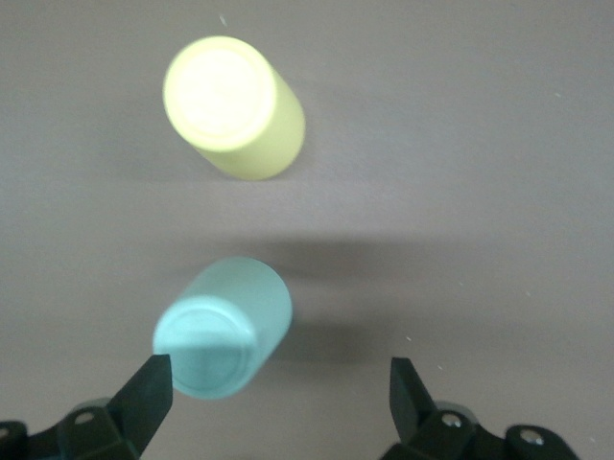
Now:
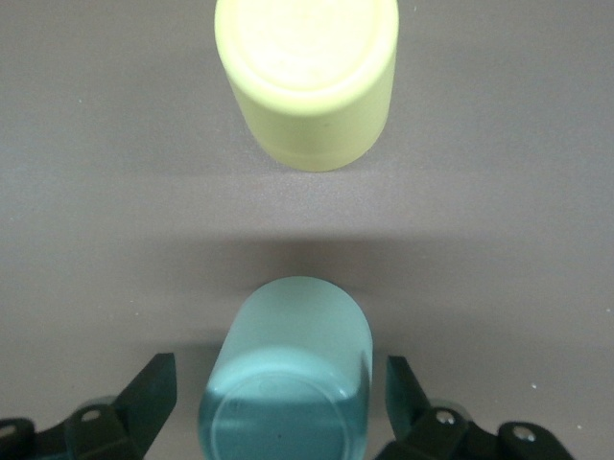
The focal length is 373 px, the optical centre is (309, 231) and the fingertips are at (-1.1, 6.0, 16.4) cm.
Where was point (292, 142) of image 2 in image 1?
[222, 164]
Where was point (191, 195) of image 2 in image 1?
[160, 196]
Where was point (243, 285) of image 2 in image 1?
[200, 263]
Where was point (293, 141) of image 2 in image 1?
[223, 163]
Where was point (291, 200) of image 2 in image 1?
[233, 201]
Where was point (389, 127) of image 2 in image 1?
[305, 149]
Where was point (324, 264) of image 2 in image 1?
[258, 249]
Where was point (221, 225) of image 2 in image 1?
[182, 219]
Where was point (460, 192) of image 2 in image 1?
[355, 196]
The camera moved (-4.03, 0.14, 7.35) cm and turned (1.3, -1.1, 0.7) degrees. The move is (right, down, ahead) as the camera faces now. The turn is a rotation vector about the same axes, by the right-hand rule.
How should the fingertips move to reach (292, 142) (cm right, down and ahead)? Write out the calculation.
Same point in image 1: (222, 164)
Lens distortion: small
With the camera's turn undone = (222, 164) rotated by (-1.3, 1.1, -0.7) degrees = (229, 174)
Disparity in x = 229 - 292 = -63 px
Pixels from centre = 229 - 309 = -80 px
Depth = (focal length * move right - pixels from centre * move ahead) / disparity = (373 * (-4.03) - (-80) * 7.35) / (-63) = (-1503.19 - (-588)) / (-63) = -915.19 / (-63) = 14.5 cm
Right of the camera = (x - centre x) * depth / focal length = (292 - 309) * 14.5 / 373 = -0.7 cm
Down from the camera = (y - centre y) * depth / focal length = (142 - 231) * 14.5 / 373 = -3.5 cm
Offset = (right, down, depth) - fingertips = (-0.7, -3.5, 14.5) - (-1.1, 6.0, 16.4) = (0.4, -9.5, -1.9) cm
If I closed now, would that point be between the fingertips? no
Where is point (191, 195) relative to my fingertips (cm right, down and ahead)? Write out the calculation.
Same point in image 1: (160, 196)
Lens distortion: small
With the camera's turn undone = (160, 196) rotated by (-1.3, 1.1, -0.7) degrees = (168, 207)
Disparity in x = 168 - 191 = -23 px
Pixels from centre = 168 - 309 = -141 px
Depth = (focal length * move right - pixels from centre * move ahead) / disparity = (373 * (-4.03) - (-141) * 7.35) / (-23) = (-1503.19 - (-1036.35)) / (-23) = -466.84 / (-23) = 20.3 cm
Right of the camera = (x - centre x) * depth / focal length = (191 - 309) * 20.3 / 373 = -6.4 cm
Down from the camera = (y - centre y) * depth / focal length = (195 - 231) * 20.3 / 373 = -2.0 cm
Offset = (right, down, depth) - fingertips = (-6.4, -2.0, 20.3) - (-1.1, 6.0, 16.4) = (-5.3, -8.0, 3.9) cm
If I closed now, would that point be between the fingertips? no
